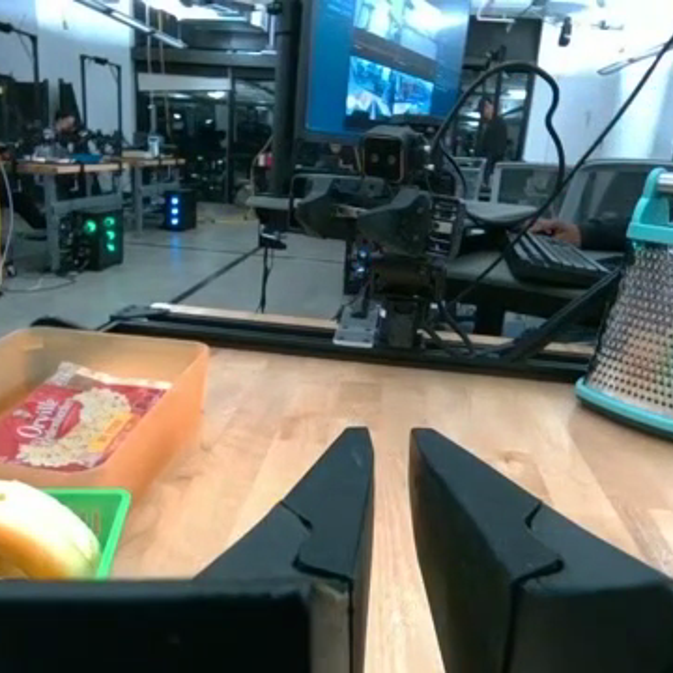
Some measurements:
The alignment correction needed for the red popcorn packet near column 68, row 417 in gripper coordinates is 21.4 cm to the left and 15.7 cm down.
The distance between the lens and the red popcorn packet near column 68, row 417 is 46.4 cm.
